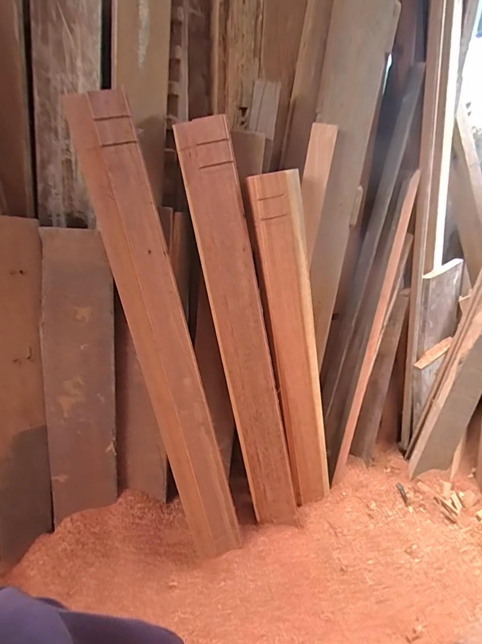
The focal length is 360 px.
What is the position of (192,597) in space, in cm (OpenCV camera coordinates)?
(-10.0, 56.5, 74.7)

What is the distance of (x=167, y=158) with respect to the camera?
2.389ft

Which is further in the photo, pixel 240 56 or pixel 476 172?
pixel 476 172

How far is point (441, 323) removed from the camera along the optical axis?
111.4cm

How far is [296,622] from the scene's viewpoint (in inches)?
28.82

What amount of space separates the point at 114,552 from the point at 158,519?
0.109 m

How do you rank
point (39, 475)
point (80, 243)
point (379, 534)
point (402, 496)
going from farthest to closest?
point (402, 496)
point (379, 534)
point (39, 475)
point (80, 243)

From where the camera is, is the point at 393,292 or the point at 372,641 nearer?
the point at 372,641

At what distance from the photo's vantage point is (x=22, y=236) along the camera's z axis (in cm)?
64.0

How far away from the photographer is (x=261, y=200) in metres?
0.709

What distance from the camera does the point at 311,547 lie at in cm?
85.9

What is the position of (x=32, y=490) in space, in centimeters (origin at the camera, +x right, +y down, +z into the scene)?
(-43.8, 35.5, 76.7)

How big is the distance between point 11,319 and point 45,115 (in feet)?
1.263

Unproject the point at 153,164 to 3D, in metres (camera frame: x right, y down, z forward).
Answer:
(-0.176, -0.316, 0.732)

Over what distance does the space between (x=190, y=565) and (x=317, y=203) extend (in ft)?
2.796

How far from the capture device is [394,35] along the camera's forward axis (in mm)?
725

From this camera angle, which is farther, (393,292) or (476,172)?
(476,172)

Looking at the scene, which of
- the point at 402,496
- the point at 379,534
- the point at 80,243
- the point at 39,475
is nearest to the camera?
the point at 80,243

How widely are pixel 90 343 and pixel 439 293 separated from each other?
940 millimetres

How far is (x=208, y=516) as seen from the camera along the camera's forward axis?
787mm

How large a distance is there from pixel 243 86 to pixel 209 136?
178 mm

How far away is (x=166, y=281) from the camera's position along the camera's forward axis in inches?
26.76

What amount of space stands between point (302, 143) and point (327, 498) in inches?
35.27
